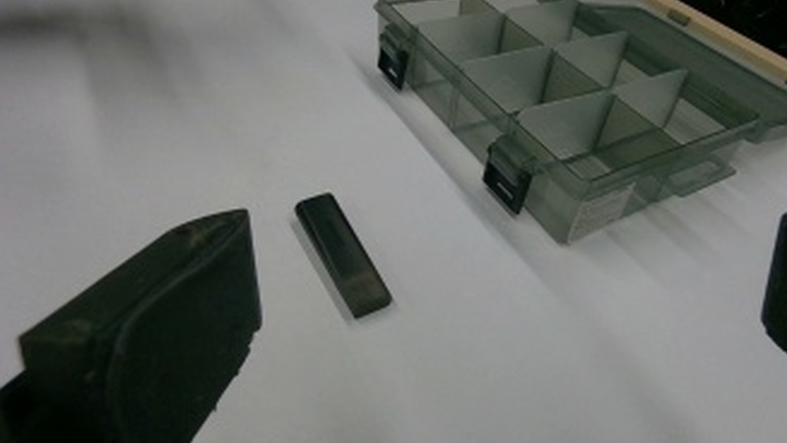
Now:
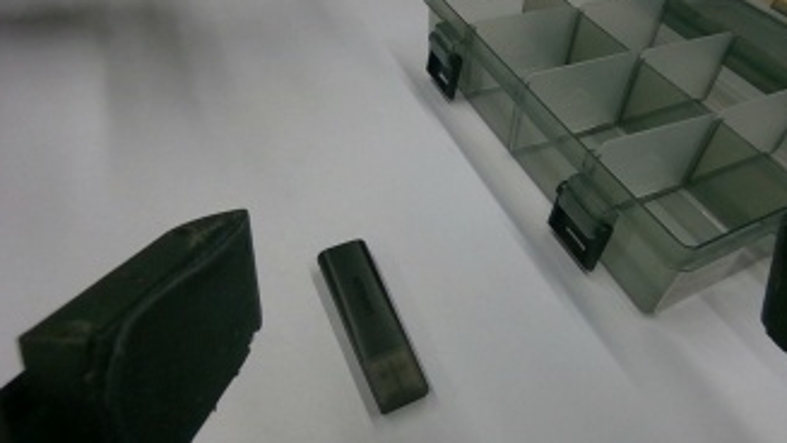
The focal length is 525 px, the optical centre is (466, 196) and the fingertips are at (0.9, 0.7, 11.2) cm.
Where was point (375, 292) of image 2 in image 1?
[344, 231]
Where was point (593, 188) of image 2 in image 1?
[516, 147]
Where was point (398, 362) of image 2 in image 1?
[366, 280]
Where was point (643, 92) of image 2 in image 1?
[559, 80]
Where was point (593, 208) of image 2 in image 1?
[516, 160]
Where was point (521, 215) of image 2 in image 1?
[460, 177]
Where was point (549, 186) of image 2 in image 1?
[483, 152]
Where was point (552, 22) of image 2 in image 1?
[483, 24]
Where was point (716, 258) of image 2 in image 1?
[607, 192]
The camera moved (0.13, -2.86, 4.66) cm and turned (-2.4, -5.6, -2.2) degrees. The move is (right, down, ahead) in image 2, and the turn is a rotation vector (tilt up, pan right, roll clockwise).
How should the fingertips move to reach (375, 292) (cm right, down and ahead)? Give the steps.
Match in image 1: (344, 231)
Lens distortion: small
Corrected for the turn = (344, 231) rotated by (2.4, 5.6, 2.2) degrees = (396, 205)
Parallax in y = 205 - 292 = -87 px
Pixels from centre = 205 - 196 = 9 px
Depth = (focal length * move down - pixels from centre * move ahead) / parallax = (525 * (-2.86) - 9 * 4.66) / (-87) = (-1501.5 - 41.94) / (-87) = -1543.44 / (-87) = 17.7 cm
Right of the camera = (x - centre x) * depth / focal length = (375 - 466) * 17.7 / 525 = -3.1 cm
Down from the camera = (y - centre y) * depth / focal length = (292 - 196) * 17.7 / 525 = 3.2 cm
Offset = (right, down, depth) - fingertips = (-3.1, 3.2, 17.7) - (0.9, 0.7, 11.2) = (-4.0, 2.5, 6.5) cm
If I closed now, would that point be between the fingertips? no
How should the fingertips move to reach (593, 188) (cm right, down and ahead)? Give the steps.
Match in image 1: (516, 147)
Lens distortion: small
Corrected for the turn = (516, 147) rotated by (2.4, 5.6, 2.2) degrees = (571, 127)
Parallax in y = 127 - 188 = -61 px
Pixels from centre = 127 - 196 = -69 px
Depth = (focal length * move down - pixels from centre * move ahead) / parallax = (525 * (-2.86) - (-69) * 4.66) / (-61) = (-1501.5 - (-321.54)) / (-61) = -1179.96 / (-61) = 19.3 cm
Right of the camera = (x - centre x) * depth / focal length = (593 - 466) * 19.3 / 525 = 4.7 cm
Down from the camera = (y - centre y) * depth / focal length = (188 - 196) * 19.3 / 525 = -0.3 cm
Offset = (right, down, depth) - fingertips = (4.7, -0.3, 19.3) - (0.9, 0.7, 11.2) = (3.8, -1.0, 8.1) cm
If I closed now, would that point be between the fingertips? no
